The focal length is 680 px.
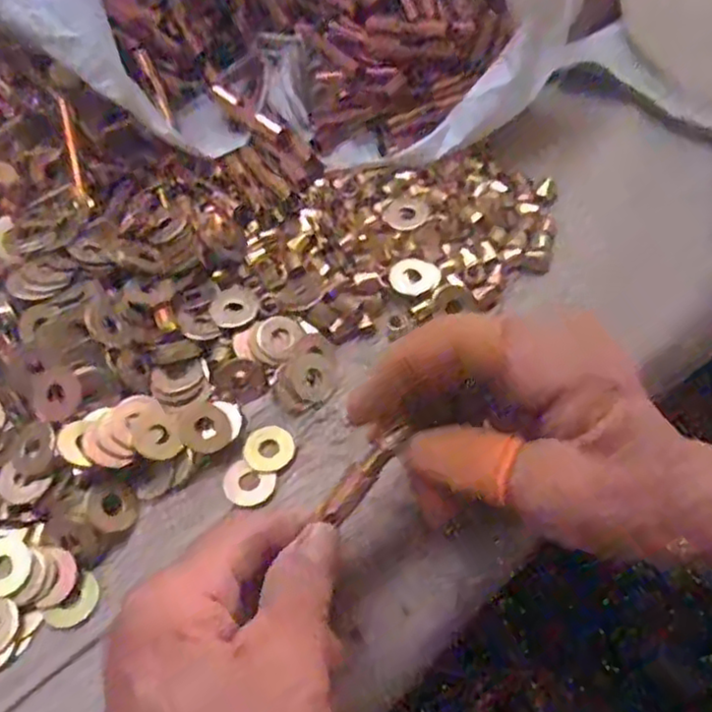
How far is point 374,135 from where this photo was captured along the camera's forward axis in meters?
0.355

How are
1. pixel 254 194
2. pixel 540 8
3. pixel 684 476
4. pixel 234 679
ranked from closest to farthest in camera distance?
pixel 234 679
pixel 684 476
pixel 540 8
pixel 254 194

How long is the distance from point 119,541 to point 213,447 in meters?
0.049

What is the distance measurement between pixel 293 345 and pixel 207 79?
6.65 inches

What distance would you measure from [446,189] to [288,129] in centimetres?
9.1

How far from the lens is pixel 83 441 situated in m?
0.256

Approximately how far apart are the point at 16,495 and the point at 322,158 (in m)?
0.214

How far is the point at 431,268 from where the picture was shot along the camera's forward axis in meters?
0.314

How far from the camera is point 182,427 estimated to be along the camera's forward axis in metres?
0.271

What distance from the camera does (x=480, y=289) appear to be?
31.1 centimetres

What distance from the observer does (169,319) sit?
293 millimetres

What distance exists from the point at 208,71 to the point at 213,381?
185 mm

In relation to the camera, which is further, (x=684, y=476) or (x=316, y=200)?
(x=316, y=200)

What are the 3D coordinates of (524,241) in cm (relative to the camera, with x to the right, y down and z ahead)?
(8.0, -5.4, 32.2)

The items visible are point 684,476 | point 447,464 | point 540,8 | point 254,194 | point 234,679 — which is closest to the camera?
point 234,679

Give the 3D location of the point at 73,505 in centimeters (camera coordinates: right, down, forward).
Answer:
(-10.9, 5.8, 26.1)

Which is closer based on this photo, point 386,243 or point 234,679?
point 234,679

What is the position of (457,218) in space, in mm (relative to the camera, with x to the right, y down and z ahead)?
(49, -66, 326)

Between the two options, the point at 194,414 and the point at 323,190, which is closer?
the point at 194,414

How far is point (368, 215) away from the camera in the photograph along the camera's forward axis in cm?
33.8

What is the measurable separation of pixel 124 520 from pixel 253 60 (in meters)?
0.249

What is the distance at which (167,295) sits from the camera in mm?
297

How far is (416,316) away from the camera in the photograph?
1.007ft
